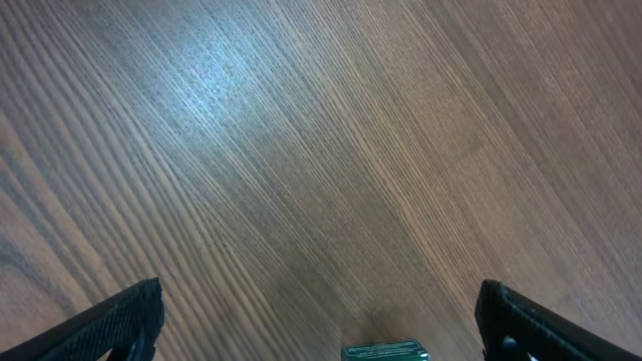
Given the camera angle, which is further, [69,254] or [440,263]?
[440,263]

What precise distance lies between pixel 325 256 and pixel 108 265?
0.502 feet

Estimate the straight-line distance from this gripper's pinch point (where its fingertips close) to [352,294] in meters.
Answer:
0.17

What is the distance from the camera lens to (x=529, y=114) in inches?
11.78

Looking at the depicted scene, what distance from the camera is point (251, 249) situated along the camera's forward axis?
24.3 cm

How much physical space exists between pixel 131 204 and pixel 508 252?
0.31 m

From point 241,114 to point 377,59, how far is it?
0.396 ft

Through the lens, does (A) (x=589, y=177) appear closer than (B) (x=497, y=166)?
No

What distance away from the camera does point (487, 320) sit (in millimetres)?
90

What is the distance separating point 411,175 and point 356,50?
0.11 meters

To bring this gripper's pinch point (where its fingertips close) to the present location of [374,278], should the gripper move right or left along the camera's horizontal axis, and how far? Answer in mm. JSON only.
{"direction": "right", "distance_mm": 43}

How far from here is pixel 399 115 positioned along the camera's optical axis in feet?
0.89

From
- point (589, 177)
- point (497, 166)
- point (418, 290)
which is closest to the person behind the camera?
point (418, 290)

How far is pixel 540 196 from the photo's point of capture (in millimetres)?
299

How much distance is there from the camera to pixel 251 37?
248mm

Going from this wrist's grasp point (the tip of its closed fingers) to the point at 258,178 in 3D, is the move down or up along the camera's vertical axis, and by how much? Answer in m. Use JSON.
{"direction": "up", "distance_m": 0.035}

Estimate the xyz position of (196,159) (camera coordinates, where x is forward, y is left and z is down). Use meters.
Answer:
(0.236, 0.092, -0.015)

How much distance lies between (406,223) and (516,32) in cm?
20.7

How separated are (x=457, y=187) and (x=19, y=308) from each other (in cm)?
33.2

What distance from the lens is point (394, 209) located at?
26.8 centimetres

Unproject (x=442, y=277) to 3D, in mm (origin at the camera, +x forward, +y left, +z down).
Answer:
(275, -102, 82)

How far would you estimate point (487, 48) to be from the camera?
29.2 centimetres

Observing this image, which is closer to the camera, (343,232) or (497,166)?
(343,232)

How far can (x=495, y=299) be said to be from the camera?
8.6 centimetres

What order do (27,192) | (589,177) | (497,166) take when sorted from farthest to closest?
(589,177) > (497,166) > (27,192)

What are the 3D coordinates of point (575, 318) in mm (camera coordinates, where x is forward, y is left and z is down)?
(304, -239, 130)

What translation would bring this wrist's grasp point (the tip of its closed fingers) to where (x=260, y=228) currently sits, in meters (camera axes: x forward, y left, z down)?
(0.149, 0.046, 0.002)
